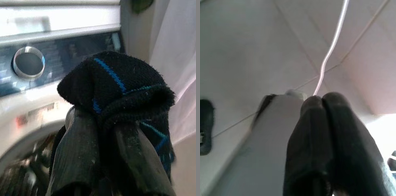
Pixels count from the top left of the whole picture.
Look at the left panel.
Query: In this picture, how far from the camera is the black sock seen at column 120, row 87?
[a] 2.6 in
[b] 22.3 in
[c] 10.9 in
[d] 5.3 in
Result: [a]
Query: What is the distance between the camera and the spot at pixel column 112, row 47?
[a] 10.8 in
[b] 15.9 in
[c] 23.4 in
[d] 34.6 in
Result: [b]
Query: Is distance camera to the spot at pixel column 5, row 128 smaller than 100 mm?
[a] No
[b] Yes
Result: [a]
